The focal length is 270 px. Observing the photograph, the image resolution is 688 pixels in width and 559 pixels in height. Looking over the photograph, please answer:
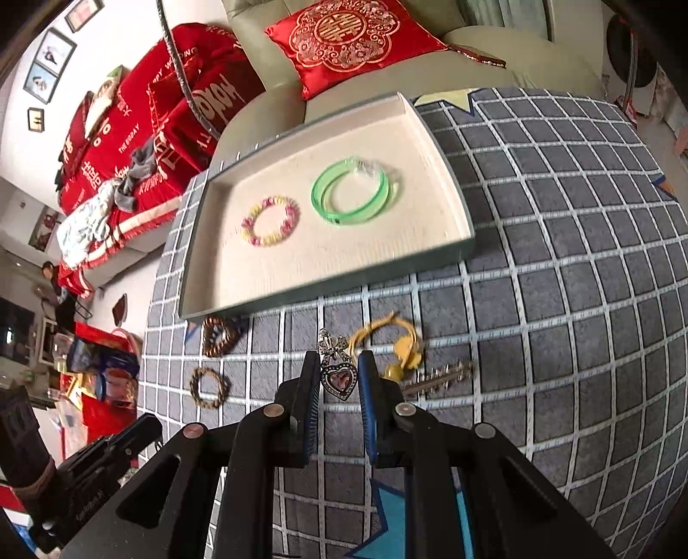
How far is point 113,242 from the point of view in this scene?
1.101 meters

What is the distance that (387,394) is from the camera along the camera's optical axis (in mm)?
88

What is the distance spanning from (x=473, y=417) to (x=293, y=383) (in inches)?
5.09

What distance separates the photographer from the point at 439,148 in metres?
0.183

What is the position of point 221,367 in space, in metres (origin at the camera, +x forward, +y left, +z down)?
(0.252, 0.121, 0.077)

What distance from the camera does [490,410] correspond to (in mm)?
144

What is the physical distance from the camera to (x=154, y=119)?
666 millimetres

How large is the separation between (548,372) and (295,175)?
1.039ft

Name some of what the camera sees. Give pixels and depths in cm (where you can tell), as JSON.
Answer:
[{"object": "heart-shaped pendant", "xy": [340, 378], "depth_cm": 12.1}, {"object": "pink-and-yellow beaded bracelet", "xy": [270, 220]}, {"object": "shallow cream-lined tray", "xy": [447, 180], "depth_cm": 18.9}, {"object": "yellow cord bracelet", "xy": [386, 344]}, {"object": "small silver chain", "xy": [438, 376]}, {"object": "round counter", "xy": [559, 301], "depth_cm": 14.2}]

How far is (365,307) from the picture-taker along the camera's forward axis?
20.6 cm

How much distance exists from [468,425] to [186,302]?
0.295 metres

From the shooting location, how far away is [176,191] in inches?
30.37

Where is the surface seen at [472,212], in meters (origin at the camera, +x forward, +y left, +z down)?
(0.191, -0.112, -0.067)

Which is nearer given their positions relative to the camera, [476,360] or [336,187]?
[476,360]

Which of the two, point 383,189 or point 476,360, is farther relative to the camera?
point 383,189

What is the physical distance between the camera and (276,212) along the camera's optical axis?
0.911 ft

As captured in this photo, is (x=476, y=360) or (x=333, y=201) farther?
(x=333, y=201)

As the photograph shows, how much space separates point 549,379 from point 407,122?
0.288m
